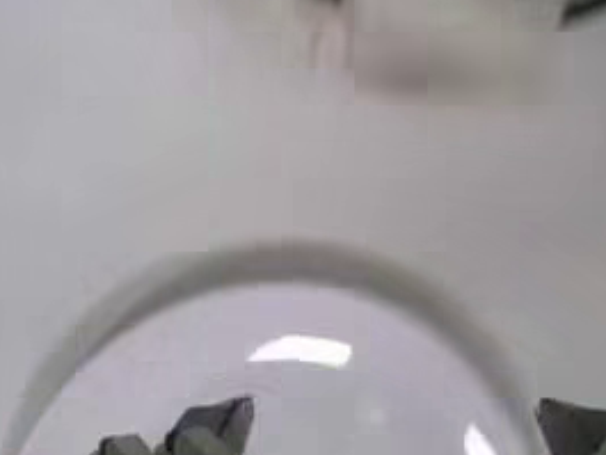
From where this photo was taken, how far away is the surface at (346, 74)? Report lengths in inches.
It's 19 in away.
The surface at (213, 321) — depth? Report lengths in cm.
I'd say 44 cm.
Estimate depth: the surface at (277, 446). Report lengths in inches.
Close to 18 in.
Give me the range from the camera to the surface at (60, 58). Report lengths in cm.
46 cm or so.
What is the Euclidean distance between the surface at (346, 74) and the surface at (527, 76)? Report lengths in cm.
Roughly 12 cm.
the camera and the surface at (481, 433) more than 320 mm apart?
Yes.
